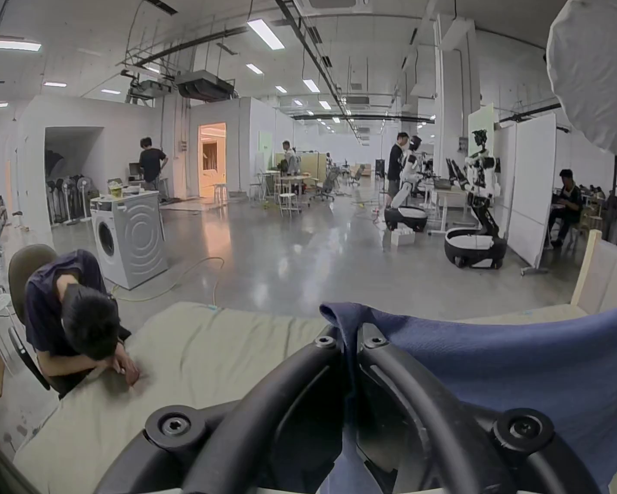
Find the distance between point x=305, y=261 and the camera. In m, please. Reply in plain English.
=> Estimated at 2.87 meters.
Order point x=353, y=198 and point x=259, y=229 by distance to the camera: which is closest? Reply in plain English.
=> That's point x=259, y=229.
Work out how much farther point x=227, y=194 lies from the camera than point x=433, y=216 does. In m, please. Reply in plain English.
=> About 2.60 meters.
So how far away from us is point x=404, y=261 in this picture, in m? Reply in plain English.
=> I'd estimate 2.68 meters.
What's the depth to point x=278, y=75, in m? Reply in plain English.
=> 6.28 meters, roughly.
